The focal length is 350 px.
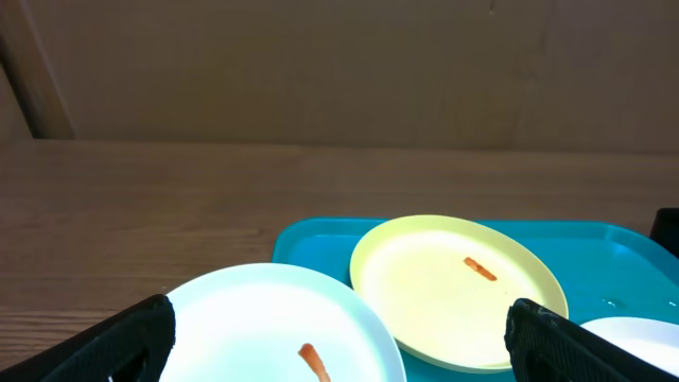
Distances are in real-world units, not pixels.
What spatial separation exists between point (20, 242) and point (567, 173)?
0.737m

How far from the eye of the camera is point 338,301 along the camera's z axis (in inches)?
10.68

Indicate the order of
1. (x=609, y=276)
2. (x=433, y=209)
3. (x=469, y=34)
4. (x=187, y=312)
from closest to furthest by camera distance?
(x=187, y=312) → (x=609, y=276) → (x=433, y=209) → (x=469, y=34)

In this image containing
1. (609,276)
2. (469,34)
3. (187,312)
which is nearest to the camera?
(187,312)

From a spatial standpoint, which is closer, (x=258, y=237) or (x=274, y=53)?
(x=258, y=237)

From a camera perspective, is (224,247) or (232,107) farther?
(232,107)

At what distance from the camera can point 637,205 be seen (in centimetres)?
47.3

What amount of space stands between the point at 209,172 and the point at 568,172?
567 mm

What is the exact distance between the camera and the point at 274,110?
58.9cm

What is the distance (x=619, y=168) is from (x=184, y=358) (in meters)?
0.688

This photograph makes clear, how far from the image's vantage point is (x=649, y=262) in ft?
1.188

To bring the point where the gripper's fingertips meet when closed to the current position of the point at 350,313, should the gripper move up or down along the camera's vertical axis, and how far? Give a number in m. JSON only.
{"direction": "down", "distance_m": 0.060}

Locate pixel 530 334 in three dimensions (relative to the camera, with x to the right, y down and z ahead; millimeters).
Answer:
(47, 35, 84)

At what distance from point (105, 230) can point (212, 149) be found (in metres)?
0.233

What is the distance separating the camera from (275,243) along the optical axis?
35.4cm

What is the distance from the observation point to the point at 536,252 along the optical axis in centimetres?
37.4

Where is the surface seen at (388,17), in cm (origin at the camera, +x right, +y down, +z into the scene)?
(7.1, -26.2, 51.5)

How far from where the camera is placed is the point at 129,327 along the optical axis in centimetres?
7.6

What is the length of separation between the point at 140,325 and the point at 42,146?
0.679m

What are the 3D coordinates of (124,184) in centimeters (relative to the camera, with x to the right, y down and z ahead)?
(-30.1, -1.1, 47.5)

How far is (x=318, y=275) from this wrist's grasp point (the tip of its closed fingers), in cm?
18.8

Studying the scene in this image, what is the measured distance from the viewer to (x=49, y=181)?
1.554ft

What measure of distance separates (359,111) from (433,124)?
0.133m

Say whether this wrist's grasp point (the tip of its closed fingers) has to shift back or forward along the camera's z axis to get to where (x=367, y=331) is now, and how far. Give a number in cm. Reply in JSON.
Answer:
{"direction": "forward", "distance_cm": 15.7}

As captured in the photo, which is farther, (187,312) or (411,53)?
(411,53)

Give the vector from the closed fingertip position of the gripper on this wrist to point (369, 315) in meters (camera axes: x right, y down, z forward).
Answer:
(0.022, 0.058, 0.161)

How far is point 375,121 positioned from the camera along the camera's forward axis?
0.599 m
